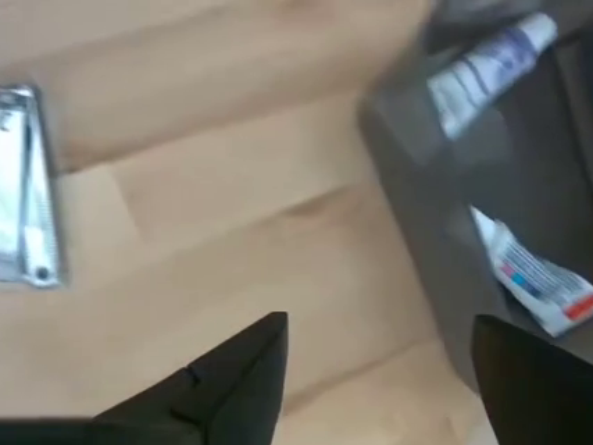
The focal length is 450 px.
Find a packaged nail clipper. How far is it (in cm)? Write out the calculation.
Pixel: (20, 187)
Edges: (5, 73), (20, 289)
Size in pixels = sqrt((20 - 5)**2 + (289 - 73)**2) = 217 px
True size ~ 8.8 cm
Depth = focal length * true size / size in pixels = 450 * 8.8 / 217 = 18.2 cm
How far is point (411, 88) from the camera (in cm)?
21.2
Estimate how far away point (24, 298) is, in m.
0.188
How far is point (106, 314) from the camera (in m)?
0.197
